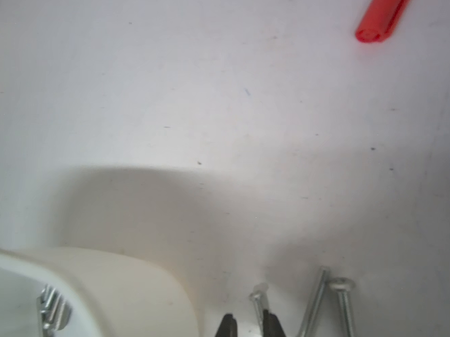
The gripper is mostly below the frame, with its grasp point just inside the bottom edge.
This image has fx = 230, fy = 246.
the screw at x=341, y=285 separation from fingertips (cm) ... 4.7
